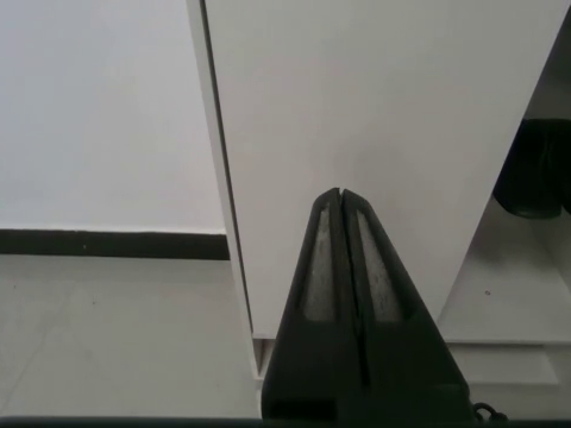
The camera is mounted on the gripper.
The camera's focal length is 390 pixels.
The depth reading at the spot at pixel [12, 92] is 0.559 m.
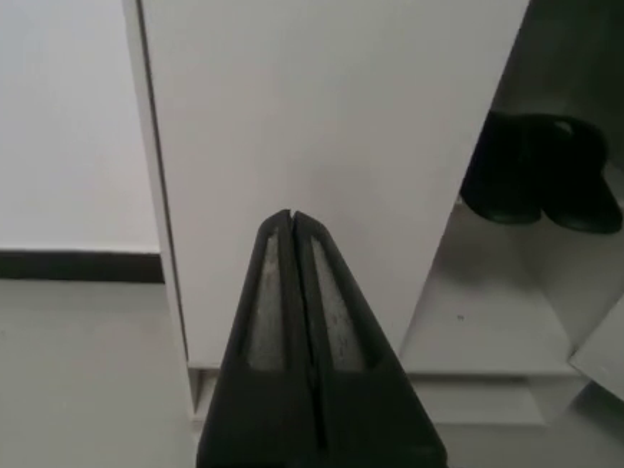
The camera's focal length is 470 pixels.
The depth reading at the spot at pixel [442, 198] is 0.365 m.
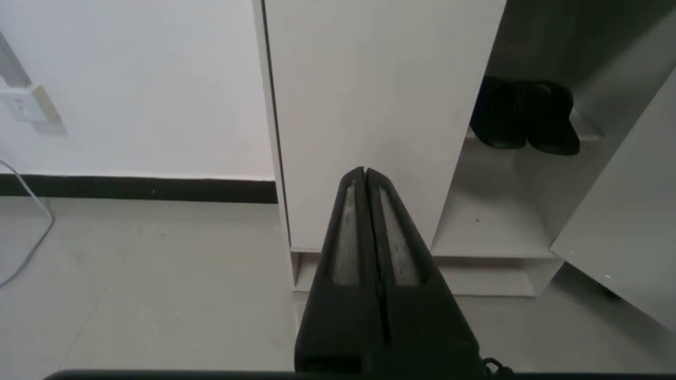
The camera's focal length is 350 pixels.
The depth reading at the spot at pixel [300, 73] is 0.352 m.
